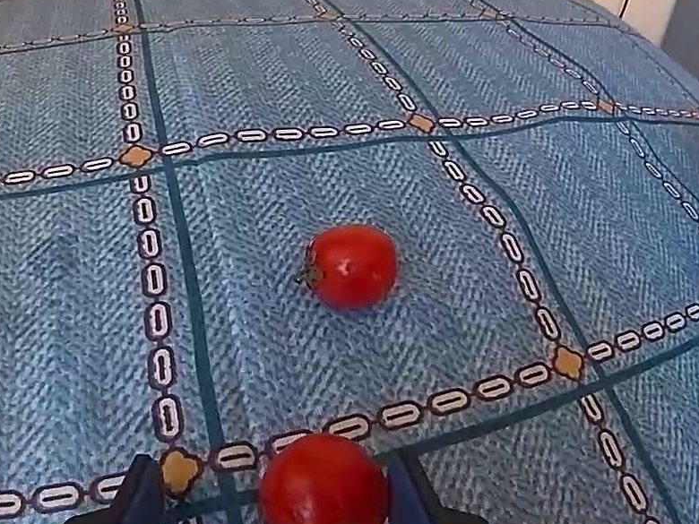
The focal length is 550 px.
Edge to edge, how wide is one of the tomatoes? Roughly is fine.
0.03m.
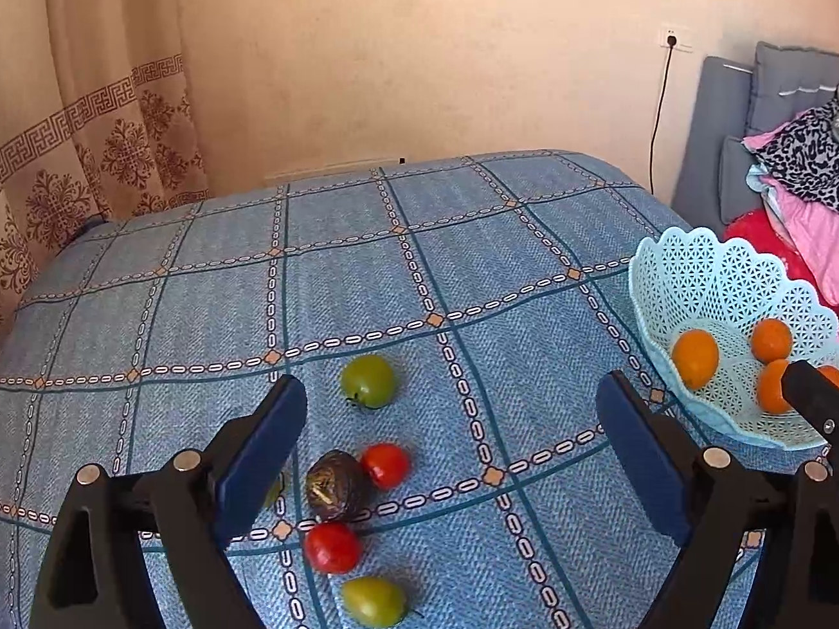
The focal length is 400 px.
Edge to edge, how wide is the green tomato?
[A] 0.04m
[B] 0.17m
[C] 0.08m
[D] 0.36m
[A]
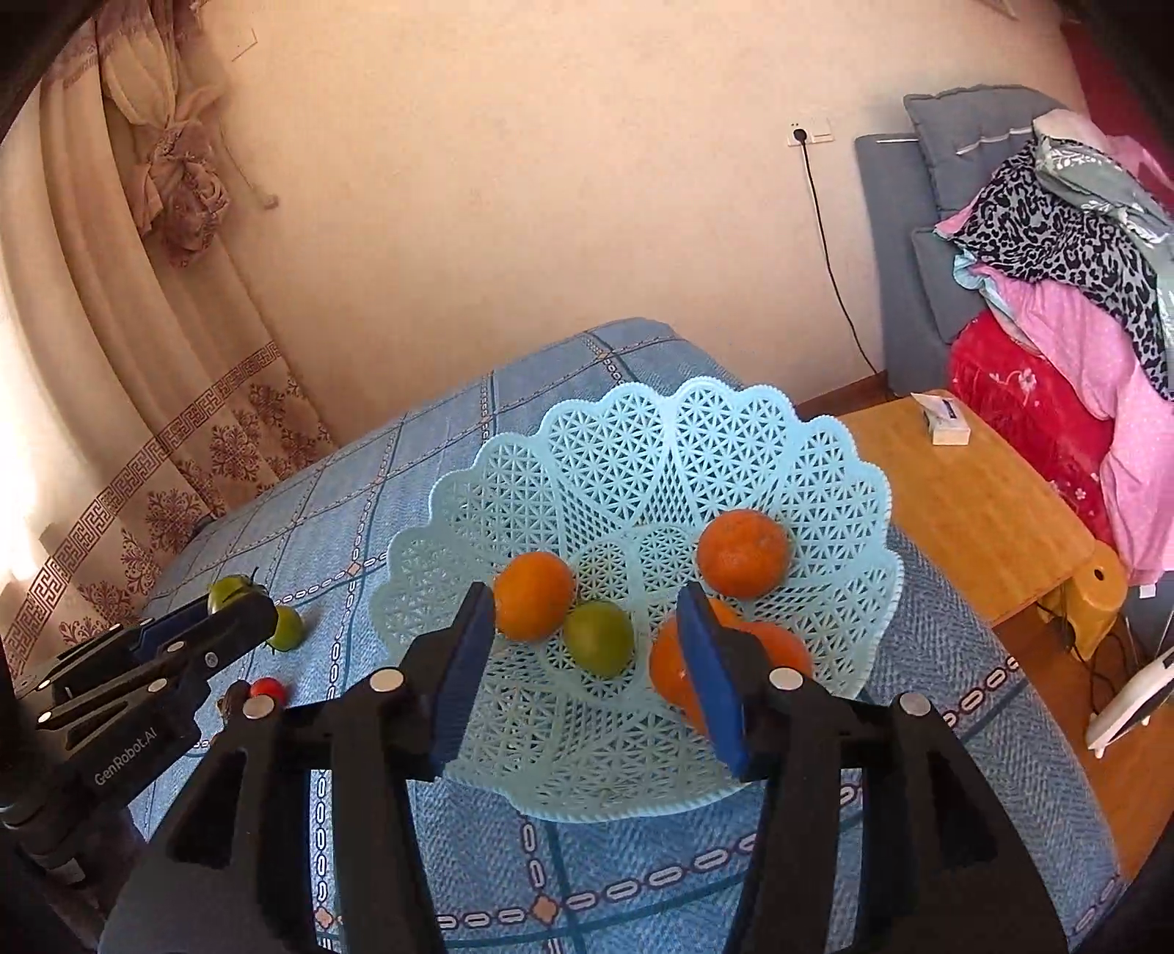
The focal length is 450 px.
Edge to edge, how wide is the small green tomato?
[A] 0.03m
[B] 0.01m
[A]
